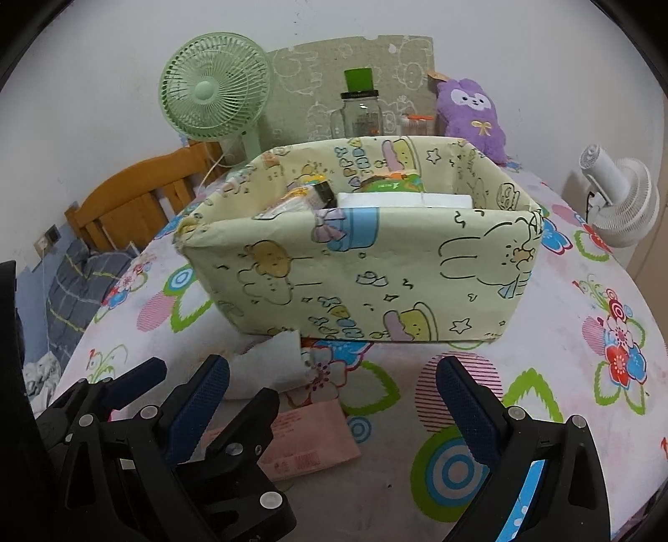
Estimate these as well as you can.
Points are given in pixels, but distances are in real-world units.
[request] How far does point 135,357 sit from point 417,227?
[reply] 10.2 in
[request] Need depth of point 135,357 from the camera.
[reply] 7.4 in
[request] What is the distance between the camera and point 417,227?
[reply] 3.8 in
